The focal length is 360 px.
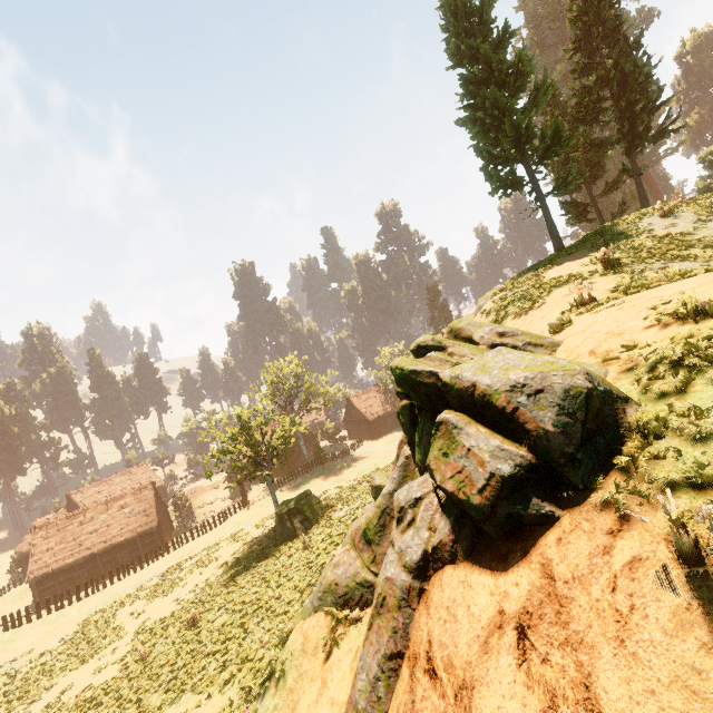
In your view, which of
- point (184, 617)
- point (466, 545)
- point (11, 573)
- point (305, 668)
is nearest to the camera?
point (466, 545)

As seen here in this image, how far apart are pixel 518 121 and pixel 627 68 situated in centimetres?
1021

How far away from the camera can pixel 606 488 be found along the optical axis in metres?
4.12

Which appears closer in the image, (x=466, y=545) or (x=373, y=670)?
(x=466, y=545)

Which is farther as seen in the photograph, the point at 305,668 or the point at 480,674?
the point at 305,668

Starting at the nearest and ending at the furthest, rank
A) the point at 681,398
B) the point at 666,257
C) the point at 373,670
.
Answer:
the point at 681,398
the point at 373,670
the point at 666,257

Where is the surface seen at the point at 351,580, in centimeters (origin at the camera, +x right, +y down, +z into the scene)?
(-12, 538, 855)

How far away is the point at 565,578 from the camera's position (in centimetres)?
382

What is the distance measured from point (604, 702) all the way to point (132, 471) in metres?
76.5

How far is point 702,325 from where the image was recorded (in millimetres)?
5125

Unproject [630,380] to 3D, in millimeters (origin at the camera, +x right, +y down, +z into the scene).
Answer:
(3923, 344, 5113)

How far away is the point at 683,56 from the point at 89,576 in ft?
393

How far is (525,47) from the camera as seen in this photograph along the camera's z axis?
17969 mm

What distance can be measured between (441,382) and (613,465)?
2.56 m

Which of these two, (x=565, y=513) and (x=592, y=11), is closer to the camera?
(x=565, y=513)

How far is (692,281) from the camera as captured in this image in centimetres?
695

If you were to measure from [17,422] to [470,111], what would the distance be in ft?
318

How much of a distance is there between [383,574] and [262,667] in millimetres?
8413

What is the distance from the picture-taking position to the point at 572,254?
16.2 m

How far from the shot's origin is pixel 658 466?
3.90 m

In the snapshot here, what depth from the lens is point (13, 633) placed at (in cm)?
2666

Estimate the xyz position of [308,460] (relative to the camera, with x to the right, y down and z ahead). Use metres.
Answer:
(-6.79, 14.59, 49.94)

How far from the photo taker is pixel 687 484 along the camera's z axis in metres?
3.60
